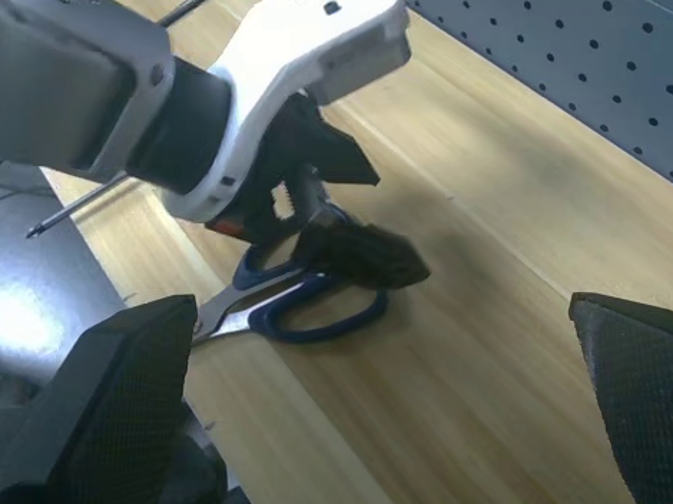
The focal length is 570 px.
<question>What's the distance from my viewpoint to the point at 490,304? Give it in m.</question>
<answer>0.306 meters</answer>
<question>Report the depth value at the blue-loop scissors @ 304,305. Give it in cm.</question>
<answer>31.6 centimeters</answer>
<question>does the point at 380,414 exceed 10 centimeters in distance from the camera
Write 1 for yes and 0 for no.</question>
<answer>1</answer>
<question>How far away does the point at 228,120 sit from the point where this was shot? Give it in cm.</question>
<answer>21.7 centimeters</answer>
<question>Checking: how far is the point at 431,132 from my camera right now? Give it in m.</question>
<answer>0.370 meters</answer>
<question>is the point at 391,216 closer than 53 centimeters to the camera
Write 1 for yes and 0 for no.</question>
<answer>1</answer>
